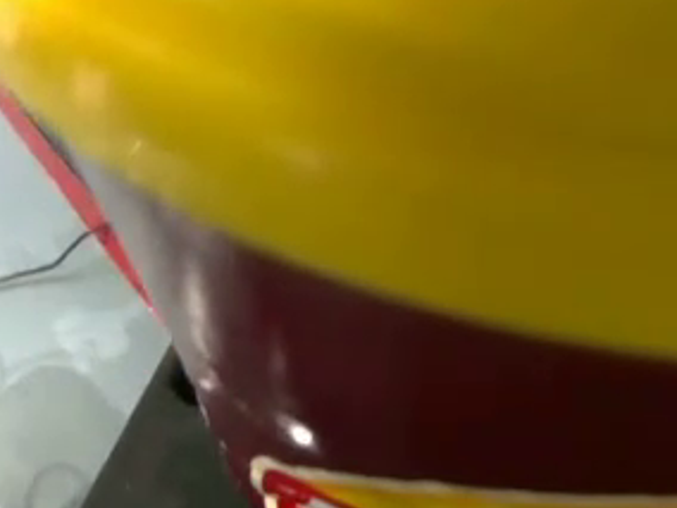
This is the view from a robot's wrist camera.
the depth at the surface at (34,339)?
1203 mm
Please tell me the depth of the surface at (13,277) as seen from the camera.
1239 mm
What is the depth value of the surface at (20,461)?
1141 mm
